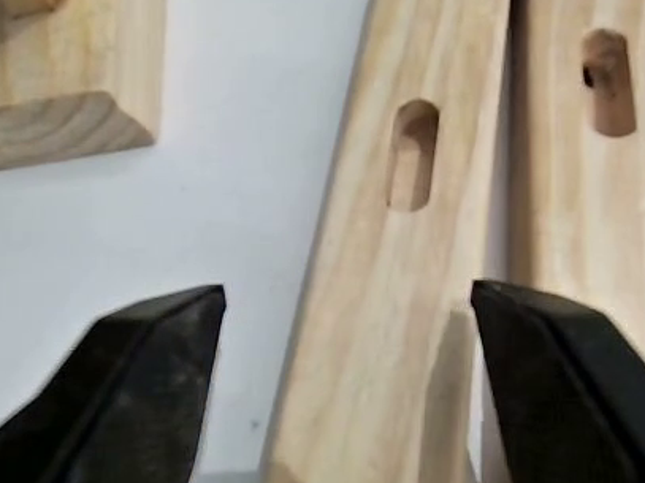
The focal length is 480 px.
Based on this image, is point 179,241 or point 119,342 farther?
point 179,241

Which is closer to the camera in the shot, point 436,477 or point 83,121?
point 436,477

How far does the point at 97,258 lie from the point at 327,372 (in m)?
0.081

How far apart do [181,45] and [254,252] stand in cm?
8.4

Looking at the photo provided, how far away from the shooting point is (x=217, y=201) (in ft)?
0.463

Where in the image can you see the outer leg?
(615,192)

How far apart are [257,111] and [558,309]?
111 mm

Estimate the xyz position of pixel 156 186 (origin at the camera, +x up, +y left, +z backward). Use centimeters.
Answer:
(1.6, 5.0, -14.7)

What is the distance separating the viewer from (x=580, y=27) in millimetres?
128

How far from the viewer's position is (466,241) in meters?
0.105

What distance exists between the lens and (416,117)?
0.124 metres

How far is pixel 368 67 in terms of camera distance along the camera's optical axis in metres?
0.129

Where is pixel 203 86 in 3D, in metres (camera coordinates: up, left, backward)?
(0.050, 0.038, -0.160)

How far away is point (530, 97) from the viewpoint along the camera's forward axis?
0.403 ft

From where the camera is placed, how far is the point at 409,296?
10.1 cm

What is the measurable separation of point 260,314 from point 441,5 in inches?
3.77

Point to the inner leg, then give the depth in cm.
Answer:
(406,273), 10.4 cm

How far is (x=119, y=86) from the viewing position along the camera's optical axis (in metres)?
0.139
